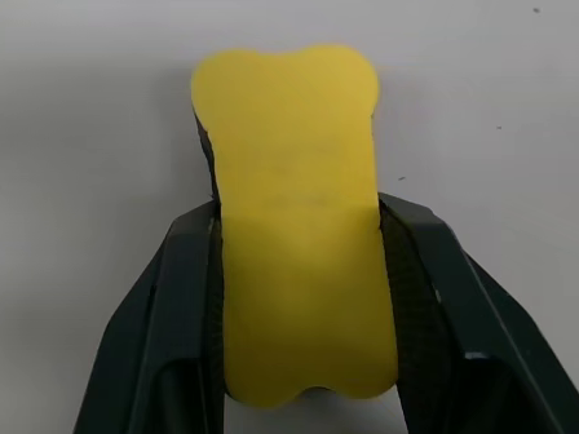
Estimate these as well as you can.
Check whether the width of the yellow eraser is under 0.4 inches.
No.
How far does the yellow eraser extend at its longest? In inches, please. Reply in plain English.
In real life, the yellow eraser is about 2.4 inches long.
